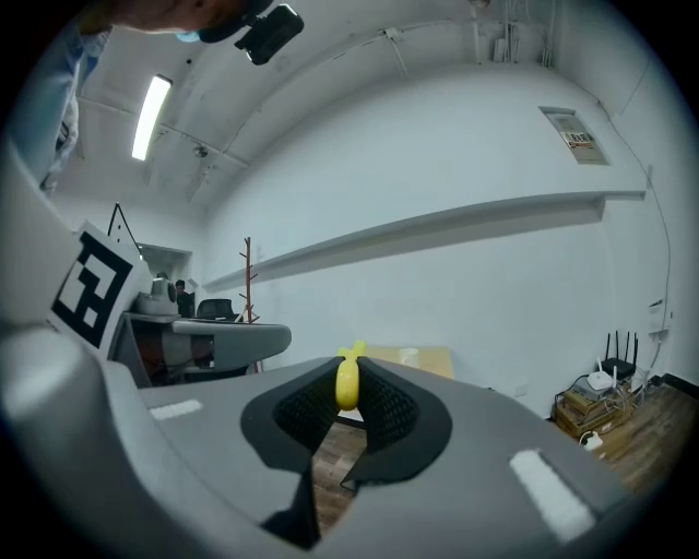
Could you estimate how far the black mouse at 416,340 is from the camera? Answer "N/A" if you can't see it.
N/A
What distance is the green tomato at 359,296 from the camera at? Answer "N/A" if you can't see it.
N/A
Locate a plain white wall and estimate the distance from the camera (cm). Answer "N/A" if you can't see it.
460,294, 83.5 cm
